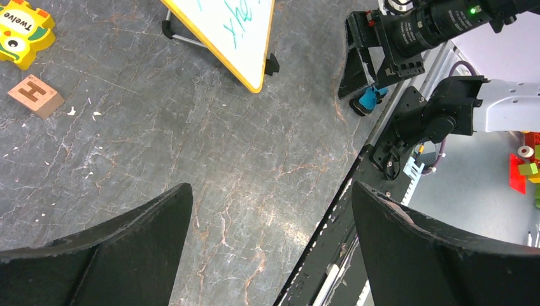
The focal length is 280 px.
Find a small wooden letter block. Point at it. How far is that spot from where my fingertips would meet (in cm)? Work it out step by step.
Where the fingertips would meet: at (270, 188), depth ≈ 14.9 cm
Small wooden letter block: at (32, 92), depth ≈ 28.2 cm
Ahead = object depth - fingertip depth = 28.2 - 14.9 = 13.3 cm
Right of the fingertips ≈ -24.8 cm
Down from the fingertips ≈ -8.2 cm
Total distance = sqrt(ahead^2 + right^2 + down^2) = sqrt(13.3^2 + (-24.8)^2 + (-8.2)^2) = 29.3 cm
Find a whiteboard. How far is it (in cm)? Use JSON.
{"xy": [229, 23], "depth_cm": 32.1}
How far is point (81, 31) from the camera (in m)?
0.337
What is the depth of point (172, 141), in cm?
35.8
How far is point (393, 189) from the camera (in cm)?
48.8
